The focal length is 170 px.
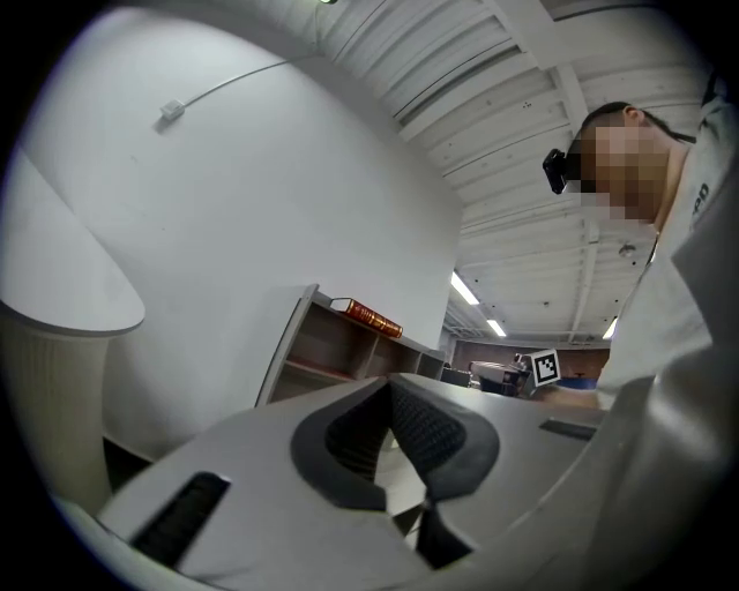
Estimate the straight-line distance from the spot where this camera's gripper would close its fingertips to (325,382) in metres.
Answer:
0.68

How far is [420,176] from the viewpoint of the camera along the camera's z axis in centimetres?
121.1

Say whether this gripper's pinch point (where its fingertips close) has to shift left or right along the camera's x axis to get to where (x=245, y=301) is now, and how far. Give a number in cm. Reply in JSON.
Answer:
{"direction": "left", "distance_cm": 47.7}

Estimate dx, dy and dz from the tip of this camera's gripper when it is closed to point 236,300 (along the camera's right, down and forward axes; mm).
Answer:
(-502, -21, 405)

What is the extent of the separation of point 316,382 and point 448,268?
3.963 ft

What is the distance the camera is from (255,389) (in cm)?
52.3

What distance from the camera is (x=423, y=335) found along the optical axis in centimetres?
110.4

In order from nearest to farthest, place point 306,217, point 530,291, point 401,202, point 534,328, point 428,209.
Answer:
point 306,217
point 401,202
point 428,209
point 530,291
point 534,328

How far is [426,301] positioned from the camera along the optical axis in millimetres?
1139

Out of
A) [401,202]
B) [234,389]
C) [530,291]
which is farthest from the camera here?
[530,291]

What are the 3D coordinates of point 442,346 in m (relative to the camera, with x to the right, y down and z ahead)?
(1.893, 1.589, 4.694)

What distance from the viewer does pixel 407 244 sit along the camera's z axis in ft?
3.47

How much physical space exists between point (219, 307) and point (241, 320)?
8.9 centimetres

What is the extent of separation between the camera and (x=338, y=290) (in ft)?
2.53

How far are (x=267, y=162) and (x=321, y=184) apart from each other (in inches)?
10.44

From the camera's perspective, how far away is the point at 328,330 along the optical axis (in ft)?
2.34

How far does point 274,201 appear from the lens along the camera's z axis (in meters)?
0.60

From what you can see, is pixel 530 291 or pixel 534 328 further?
pixel 534 328

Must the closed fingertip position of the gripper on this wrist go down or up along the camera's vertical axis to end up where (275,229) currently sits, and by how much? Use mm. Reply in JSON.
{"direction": "up", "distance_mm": 300}

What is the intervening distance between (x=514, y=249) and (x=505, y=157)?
1.20m

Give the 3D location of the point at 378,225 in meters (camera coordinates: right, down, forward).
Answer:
(0.008, -0.365, 0.924)

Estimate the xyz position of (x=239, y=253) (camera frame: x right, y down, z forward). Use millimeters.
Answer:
(-495, -138, 526)

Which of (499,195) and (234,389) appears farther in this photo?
(499,195)

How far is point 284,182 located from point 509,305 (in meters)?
3.83

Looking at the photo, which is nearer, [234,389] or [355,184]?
[234,389]

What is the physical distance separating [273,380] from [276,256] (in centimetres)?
44.8

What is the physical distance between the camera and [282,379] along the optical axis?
0.56 m
